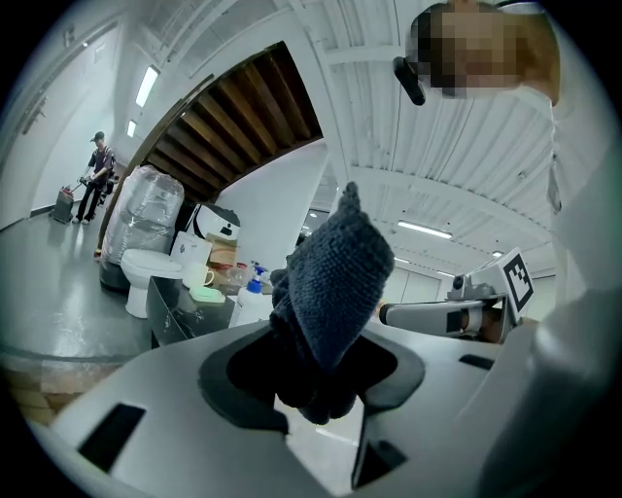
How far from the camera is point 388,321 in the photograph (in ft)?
0.385

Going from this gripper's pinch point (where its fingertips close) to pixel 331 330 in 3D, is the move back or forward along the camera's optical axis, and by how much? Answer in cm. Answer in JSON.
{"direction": "back", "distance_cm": 5.1}

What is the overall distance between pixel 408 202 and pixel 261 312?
3.133 m

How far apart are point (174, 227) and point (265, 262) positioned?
3.429 feet

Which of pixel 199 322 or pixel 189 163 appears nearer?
pixel 199 322

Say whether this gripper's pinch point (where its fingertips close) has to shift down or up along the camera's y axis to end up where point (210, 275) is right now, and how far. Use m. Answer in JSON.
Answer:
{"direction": "down", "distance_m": 0.065}

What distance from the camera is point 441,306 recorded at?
9.8 centimetres

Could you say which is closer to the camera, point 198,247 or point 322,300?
point 322,300

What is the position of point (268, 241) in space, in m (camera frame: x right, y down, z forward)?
(-0.498, -0.076, 1.683)

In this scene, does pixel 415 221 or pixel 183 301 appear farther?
pixel 415 221

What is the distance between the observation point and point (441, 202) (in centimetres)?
202.6

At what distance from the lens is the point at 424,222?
280.2cm

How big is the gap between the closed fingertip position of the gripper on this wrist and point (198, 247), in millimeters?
1297

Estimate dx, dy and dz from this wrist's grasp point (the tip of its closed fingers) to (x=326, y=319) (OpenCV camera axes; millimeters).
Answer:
(-2, -23, -51)

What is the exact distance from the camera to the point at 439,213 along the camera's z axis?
90.04 inches

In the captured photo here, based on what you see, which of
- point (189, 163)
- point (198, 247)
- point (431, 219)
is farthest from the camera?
point (431, 219)

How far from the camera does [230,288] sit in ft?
2.268

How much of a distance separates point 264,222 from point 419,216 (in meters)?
3.056

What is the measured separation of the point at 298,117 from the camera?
1.399 metres

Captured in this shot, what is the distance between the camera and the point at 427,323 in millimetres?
99

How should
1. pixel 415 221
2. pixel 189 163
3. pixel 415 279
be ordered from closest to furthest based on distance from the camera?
1. pixel 189 163
2. pixel 415 221
3. pixel 415 279

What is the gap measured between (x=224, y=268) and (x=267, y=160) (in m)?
1.564

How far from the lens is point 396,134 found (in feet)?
4.501

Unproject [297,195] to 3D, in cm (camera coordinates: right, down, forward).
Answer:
(-16.2, -63.6, 172.6)

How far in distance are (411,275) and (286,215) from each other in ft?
17.433

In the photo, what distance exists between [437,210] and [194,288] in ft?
11.362

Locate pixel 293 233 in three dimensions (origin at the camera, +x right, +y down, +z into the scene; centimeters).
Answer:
(-19.2, -15.9, 162.4)
